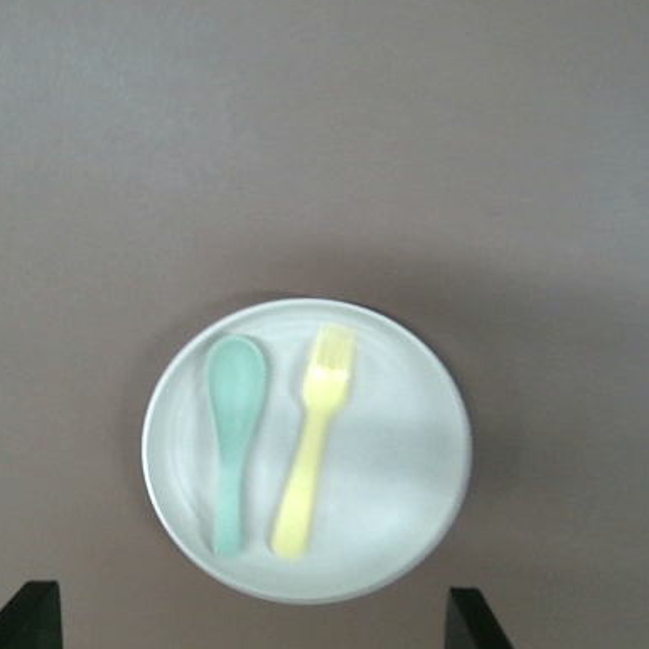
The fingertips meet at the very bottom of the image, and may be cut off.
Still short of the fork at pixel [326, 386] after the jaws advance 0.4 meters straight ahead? No.
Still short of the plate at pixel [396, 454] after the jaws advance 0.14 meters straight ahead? Yes.
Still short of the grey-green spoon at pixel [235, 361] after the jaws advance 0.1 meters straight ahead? Yes.
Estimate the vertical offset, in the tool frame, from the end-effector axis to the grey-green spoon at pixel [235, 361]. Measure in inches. Up 2.0 inches.
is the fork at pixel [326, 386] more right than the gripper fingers Yes.
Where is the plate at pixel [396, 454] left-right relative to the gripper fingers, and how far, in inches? Right 3.0 inches.
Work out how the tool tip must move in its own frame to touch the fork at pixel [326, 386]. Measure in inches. Right 1.1 inches, up 1.4 inches, forward 9.6 inches.
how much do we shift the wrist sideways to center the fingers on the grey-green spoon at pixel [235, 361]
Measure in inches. Left 1.1 inches.
